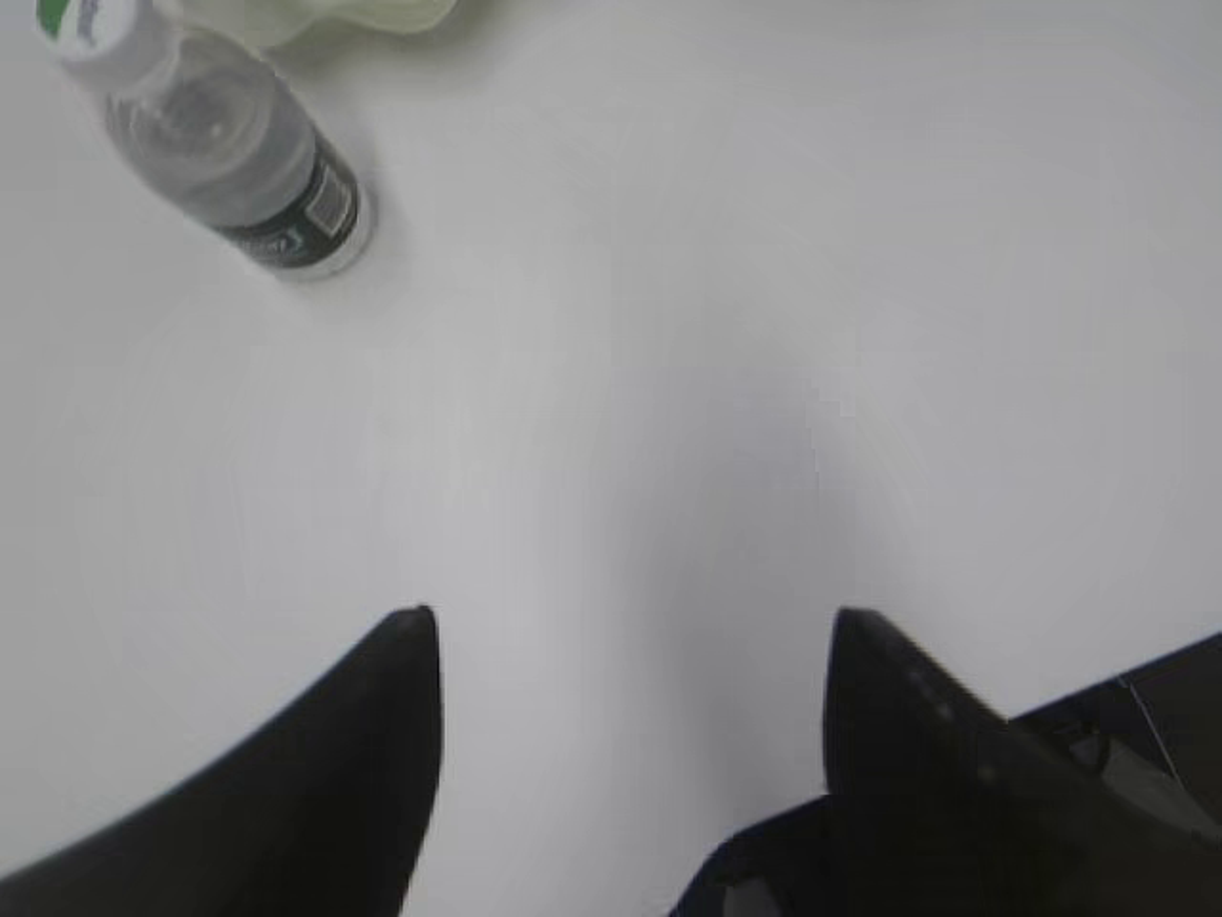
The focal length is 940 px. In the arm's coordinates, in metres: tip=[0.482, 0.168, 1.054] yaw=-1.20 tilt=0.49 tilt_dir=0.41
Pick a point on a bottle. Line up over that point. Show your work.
Bottle: at (201, 119)
Spot straight below the gripper: (631, 579)
Offset right in the image ≈ -0.138 m
Offset up in the image ≈ 0.148 m
Image right, in the arm's axes = (cos(yaw), sin(yaw)) = (cos(-1.20), sin(-1.20)) = (0.362, -0.932)
Image up, in the arm's axes = (-sin(yaw), cos(yaw)) = (0.932, 0.362)
Move = offset right × image right + offset up × image up = -0.138 × (0.362, -0.932) + 0.148 × (0.932, 0.362) = (0.088, 0.182) m
Target = tip + move = (0.482, 0.168) + (0.088, 0.182) = (0.570, 0.350) m
Distance to move = √(0.088² + 0.182²) = 0.202 m
Lined up before moving (within 0.02 m)? 0.202 ≥ 0.02, so no
